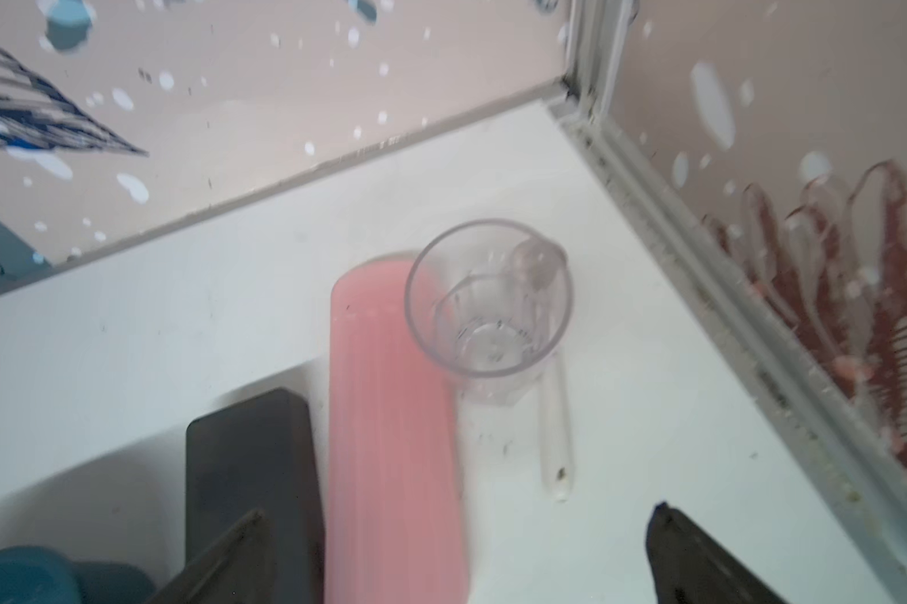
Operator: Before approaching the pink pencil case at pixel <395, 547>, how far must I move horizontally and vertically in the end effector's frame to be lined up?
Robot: 38mm left / 129mm down
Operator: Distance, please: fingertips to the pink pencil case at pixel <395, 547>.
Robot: 156mm
